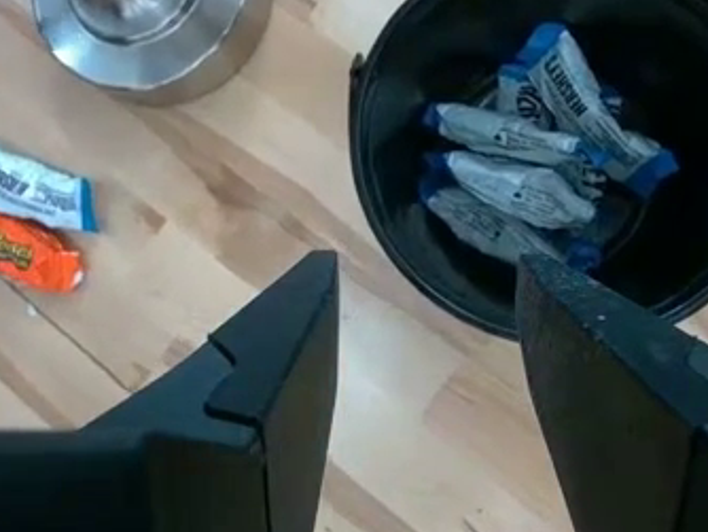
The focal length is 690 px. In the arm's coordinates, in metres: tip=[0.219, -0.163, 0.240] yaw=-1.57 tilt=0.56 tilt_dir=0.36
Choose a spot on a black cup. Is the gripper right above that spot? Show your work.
Black cup: at (569, 126)
Where the gripper would land: (506, 287)
Offset right in the image: about 0.032 m
Offset up in the image: about 0.072 m
Image right, in the arm's axes = (cos(yaw), sin(yaw)) = (cos(-1.57), sin(-1.57)) = (0.001, -1.000)
Image up, in the arm's axes = (-sin(yaw), cos(yaw)) = (1.000, 0.001)
Move = offset right * image right + offset up * image up = 0.032 * (0.001, -1.000) + 0.072 * (1.000, 0.001) = (0.072, -0.032) m
New position = tip + move = (0.219, -0.163) + (0.072, -0.032) = (0.291, -0.195) m
Length of the move = sqrt(0.072^2 + (-0.032)^2) = 0.079 m
Lined up (within 0.02 m)? 0.079 >= 0.02, so no
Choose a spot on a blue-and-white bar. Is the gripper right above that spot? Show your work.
Blue-and-white bar: at (30, 189)
Where the gripper would land: (506, 287)
Offset right in the image: about -0.254 m
Offset up in the image: about 0.051 m
Image right, in the arm's axes = (cos(yaw), sin(yaw)) = (cos(-1.57), sin(-1.57)) = (0.001, -1.000)
Image up, in the arm's axes = (-sin(yaw), cos(yaw)) = (1.000, 0.001)
Move = offset right * image right + offset up * image up = -0.254 * (0.001, -1.000) + 0.051 * (1.000, 0.001) = (0.051, 0.254) m
New position = tip + move = (0.219, -0.163) + (0.051, 0.254) = (0.270, 0.091) m
Length of the move = sqrt(0.051^2 + 0.254^2) = 0.259 m
Lined up (within 0.02 m)? 0.259 >= 0.02, so no
